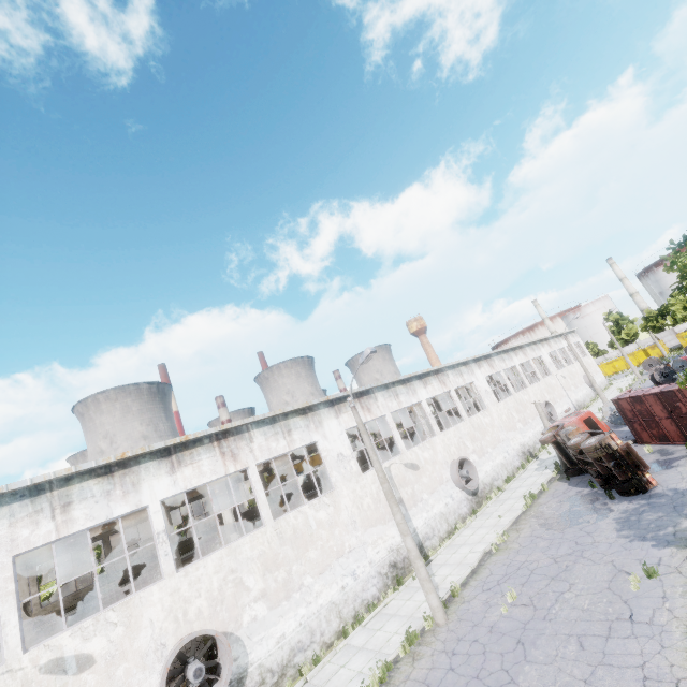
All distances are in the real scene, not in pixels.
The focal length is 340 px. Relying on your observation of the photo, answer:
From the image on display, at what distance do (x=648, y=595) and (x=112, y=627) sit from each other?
16284 mm

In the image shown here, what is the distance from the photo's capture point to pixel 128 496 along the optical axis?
12672mm

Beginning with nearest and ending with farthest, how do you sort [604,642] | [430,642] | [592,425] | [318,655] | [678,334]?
[604,642]
[430,642]
[318,655]
[592,425]
[678,334]

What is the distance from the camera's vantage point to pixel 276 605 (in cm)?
1380

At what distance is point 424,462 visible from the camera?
22359mm

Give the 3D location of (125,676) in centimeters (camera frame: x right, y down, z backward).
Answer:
(-674, 1028, -1059)

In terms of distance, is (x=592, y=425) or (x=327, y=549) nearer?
(x=327, y=549)

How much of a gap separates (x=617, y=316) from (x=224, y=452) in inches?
3280

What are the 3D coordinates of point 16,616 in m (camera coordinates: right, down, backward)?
(-9.44, 7.89, -9.92)

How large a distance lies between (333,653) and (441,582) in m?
5.47

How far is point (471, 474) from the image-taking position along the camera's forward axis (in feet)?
78.9

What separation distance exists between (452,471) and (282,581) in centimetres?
1327

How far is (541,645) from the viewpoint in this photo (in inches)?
384

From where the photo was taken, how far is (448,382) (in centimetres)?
2814

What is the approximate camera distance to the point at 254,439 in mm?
16453

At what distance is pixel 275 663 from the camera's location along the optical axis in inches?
508

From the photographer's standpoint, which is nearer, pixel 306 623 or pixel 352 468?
pixel 306 623

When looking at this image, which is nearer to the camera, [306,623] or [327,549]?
[306,623]

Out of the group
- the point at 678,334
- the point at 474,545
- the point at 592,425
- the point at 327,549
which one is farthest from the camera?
the point at 678,334

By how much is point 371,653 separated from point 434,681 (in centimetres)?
338

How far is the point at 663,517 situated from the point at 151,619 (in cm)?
1908

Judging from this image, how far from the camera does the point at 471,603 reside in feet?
43.0

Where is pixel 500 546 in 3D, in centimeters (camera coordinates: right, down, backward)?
(760, 984, -1661)
